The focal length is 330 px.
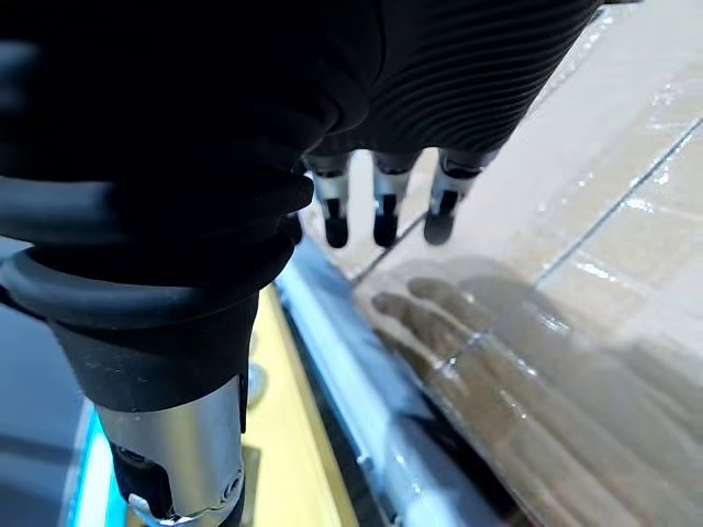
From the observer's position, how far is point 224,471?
0.091 meters

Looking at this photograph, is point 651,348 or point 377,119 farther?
point 651,348

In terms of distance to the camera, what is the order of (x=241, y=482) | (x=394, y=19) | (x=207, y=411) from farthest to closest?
(x=241, y=482) → (x=207, y=411) → (x=394, y=19)

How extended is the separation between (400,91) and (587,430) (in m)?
0.146

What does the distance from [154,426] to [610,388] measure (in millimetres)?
162

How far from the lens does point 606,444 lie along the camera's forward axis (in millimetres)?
129

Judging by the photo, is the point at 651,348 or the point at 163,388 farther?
the point at 651,348

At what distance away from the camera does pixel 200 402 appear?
7.6 centimetres

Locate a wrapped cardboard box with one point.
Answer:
(615, 251)

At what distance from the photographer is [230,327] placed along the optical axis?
72 millimetres

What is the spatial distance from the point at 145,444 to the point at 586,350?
165 mm

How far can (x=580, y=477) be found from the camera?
0.425ft

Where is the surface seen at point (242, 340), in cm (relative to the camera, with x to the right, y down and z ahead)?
(-2.4, 1.5, 7.9)

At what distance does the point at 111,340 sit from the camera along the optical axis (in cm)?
6.1

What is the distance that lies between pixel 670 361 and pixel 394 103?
14.5 cm

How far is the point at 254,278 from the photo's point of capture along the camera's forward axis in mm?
65

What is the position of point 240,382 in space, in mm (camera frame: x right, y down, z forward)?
(-27, 27, 86)

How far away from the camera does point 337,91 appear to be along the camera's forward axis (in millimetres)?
59
